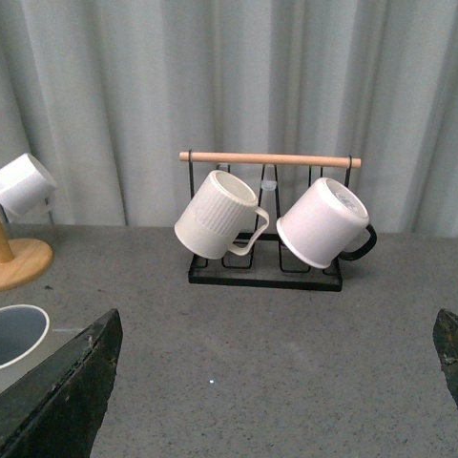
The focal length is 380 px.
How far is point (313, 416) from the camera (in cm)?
37.8
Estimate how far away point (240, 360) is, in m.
0.439
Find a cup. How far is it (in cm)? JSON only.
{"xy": [222, 207], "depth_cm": 47.7}
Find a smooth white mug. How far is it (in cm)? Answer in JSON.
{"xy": [21, 185], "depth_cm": 52.2}
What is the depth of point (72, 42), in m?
0.536
